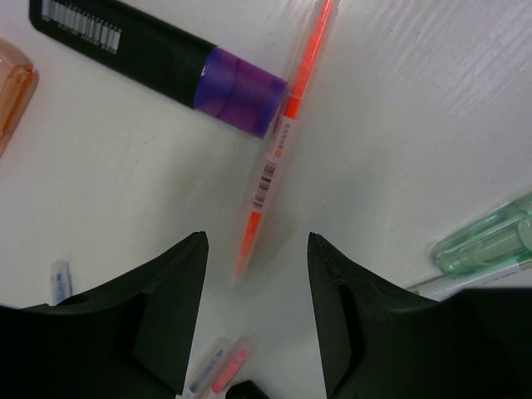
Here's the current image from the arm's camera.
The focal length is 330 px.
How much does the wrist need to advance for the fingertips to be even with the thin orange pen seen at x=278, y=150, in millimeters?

34 mm

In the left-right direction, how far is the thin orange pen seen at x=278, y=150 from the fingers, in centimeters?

right by 1.2 cm

